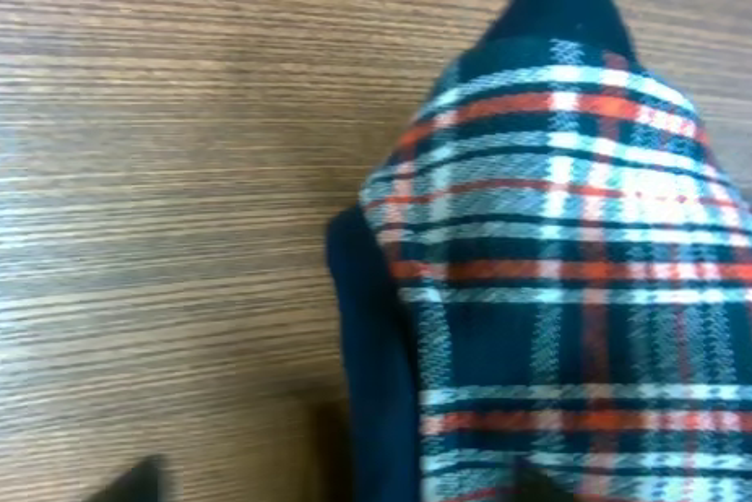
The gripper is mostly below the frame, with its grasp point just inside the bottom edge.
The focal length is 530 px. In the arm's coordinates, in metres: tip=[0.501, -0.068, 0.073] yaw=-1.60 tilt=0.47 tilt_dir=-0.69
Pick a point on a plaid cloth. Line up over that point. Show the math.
Plaid cloth: pixel (629, 302)
Where the gripper would land: (261, 374)
Error right in the image ≈ 0.068 m
Error up in the image ≈ 0.030 m
Image right, in the arm's axes = (cos(yaw), sin(yaw)) = (cos(-1.60), sin(-1.60)) = (-0.029, -1.000)
Image up, in the arm's axes = (-sin(yaw), cos(yaw)) = (1.000, -0.029)
Move = error right * image right + error up * image up = 0.068 * (-0.029, -1.000) + 0.030 * (1.000, -0.029) = (0.028, -0.069) m
Goal = tip + move = (0.501, -0.068) + (0.028, -0.069) = (0.529, -0.137) m
Distance to move = sqrt(0.028^2 + (-0.069)^2) = 0.074 m
Lined up to begin with (within 0.02 m)? 0.074 >= 0.02, so no
